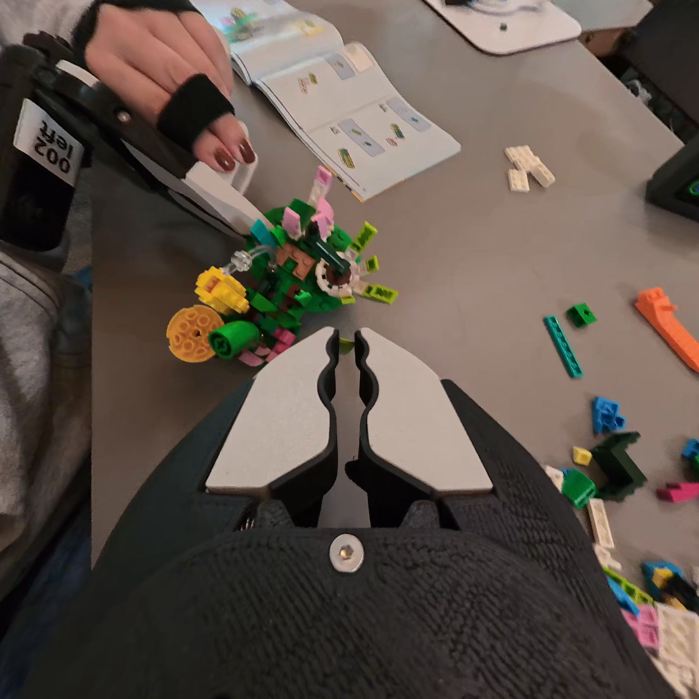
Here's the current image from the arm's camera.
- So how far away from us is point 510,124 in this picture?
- 31.0 cm.
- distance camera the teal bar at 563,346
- 21.2 cm.
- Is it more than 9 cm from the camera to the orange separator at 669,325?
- Yes.
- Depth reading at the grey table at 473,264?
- 23.9 cm.
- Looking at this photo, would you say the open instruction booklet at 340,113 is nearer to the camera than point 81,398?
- No.
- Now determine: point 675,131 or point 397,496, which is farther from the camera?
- Point 675,131.
